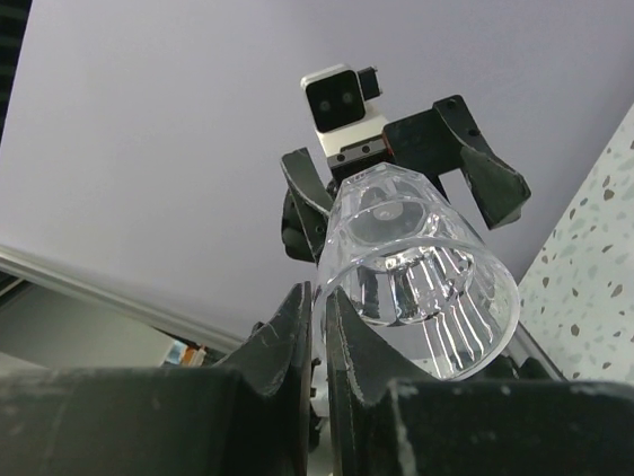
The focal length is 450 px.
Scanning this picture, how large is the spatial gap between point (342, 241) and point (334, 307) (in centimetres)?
3.5

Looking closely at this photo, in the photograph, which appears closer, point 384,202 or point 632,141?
point 384,202

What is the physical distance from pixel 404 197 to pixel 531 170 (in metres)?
0.685

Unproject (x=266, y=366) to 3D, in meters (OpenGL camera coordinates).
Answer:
(-0.009, -0.023, -0.079)

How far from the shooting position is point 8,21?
8.183 ft

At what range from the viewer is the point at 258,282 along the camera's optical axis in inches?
33.19

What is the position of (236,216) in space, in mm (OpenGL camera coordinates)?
(-144, 39, -796)

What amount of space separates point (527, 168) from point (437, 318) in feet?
2.259

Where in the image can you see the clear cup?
(422, 272)

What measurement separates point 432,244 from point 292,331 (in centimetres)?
5.7

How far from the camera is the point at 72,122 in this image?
744mm

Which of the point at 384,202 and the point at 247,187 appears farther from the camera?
the point at 247,187

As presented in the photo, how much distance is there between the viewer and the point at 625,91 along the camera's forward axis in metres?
0.694

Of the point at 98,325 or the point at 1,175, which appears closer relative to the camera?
the point at 1,175

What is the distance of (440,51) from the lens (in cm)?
68.9

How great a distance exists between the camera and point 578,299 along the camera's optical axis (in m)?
0.630

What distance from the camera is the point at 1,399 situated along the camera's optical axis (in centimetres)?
3.3

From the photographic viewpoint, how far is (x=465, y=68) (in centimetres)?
69.7
